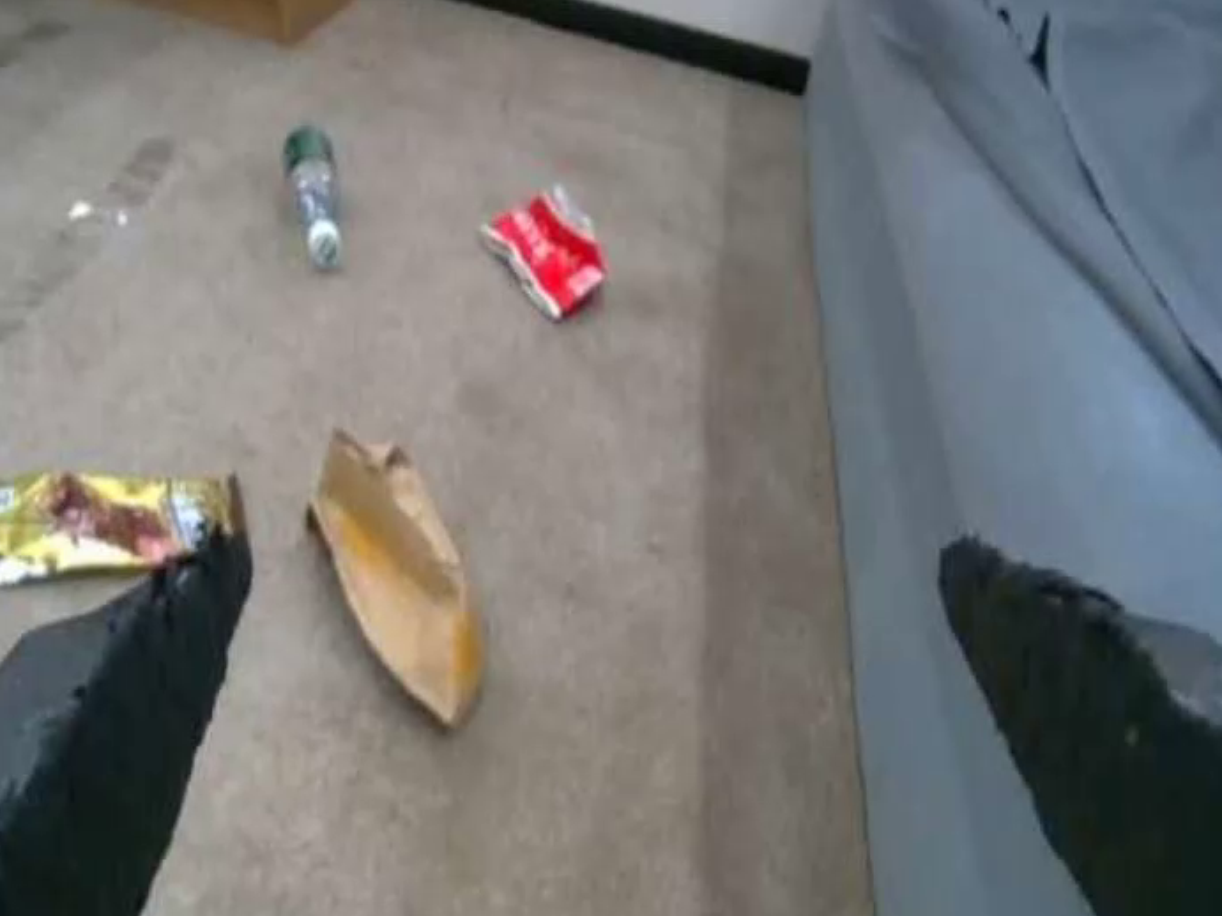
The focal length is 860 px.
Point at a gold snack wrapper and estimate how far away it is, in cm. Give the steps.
Position in the image: (80, 519)
Edge pixels: (80, 473), (91, 571)
Span in the image = √((91 − 80)² + (571 − 473)²) = 99 px
Physical span ≈ 6.5 cm
Depth = focal length × physical span / span in the image = 860 × 6.5 / 99 = 56.5 cm
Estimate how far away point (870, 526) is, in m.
0.633
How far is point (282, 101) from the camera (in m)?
1.155
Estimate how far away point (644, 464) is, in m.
0.764
